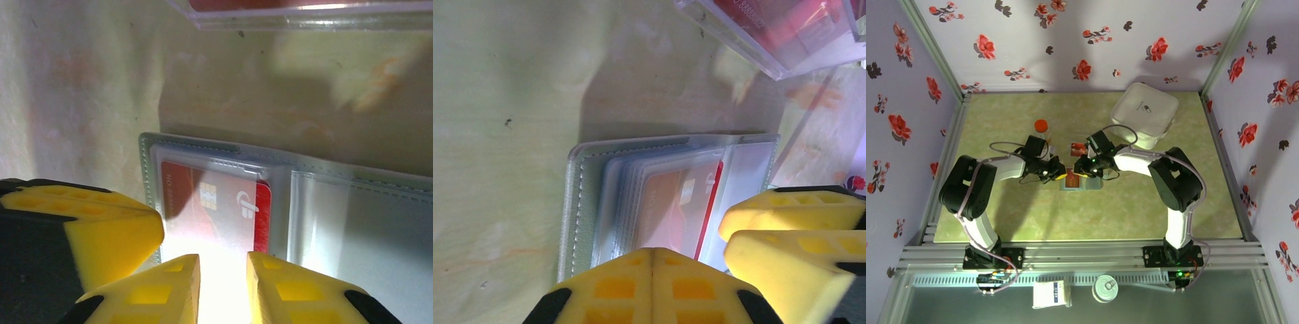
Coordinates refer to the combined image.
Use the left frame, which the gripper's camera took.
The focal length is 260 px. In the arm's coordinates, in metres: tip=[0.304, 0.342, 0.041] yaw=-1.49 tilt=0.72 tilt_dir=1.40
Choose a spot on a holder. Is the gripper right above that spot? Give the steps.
Holder: pixel (304, 17)
Where the gripper would land: (245, 248)
Gap right in the picture ≈ 0.015 m
Gap up in the picture ≈ 0.081 m
Picture right, in the arm's axes = (cos(yaw), sin(yaw)) = (cos(-1.49), sin(-1.49)) = (0.081, -0.997)
Picture up, in the arm's axes = (-sin(yaw), cos(yaw)) = (0.997, 0.081)
Move = gap right · picture right + gap up · picture up = 0.015 · (0.081, -0.997) + 0.081 · (0.997, 0.081) = (0.082, -0.008) m
Goal = tip + move = (0.304, 0.342) + (0.082, -0.008) = (0.386, 0.334) m
Length of the move = √(0.082² + (-0.008)²) = 0.082 m
Lined up (within 0.02 m)? 0.082 ≥ 0.02, so no
